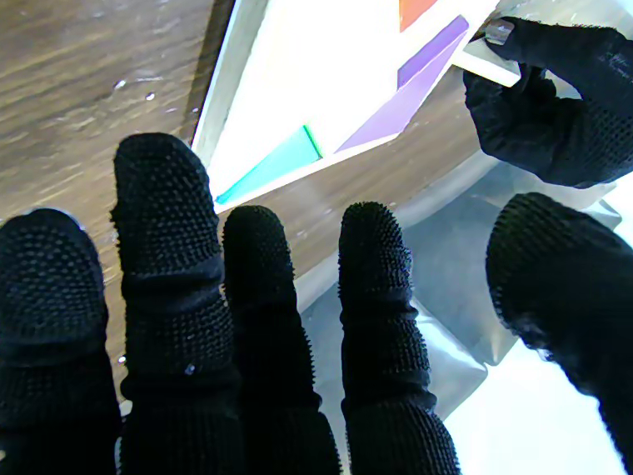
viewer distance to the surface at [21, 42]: 0.088 m.
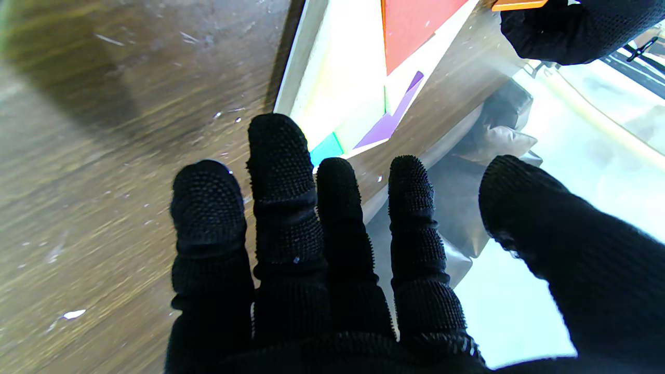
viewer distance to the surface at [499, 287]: 0.548 m.
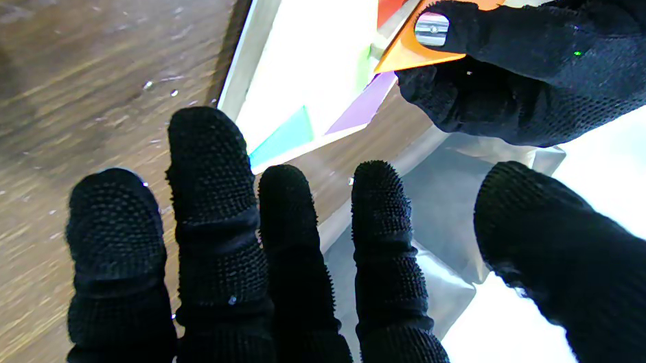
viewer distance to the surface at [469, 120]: 0.227 m.
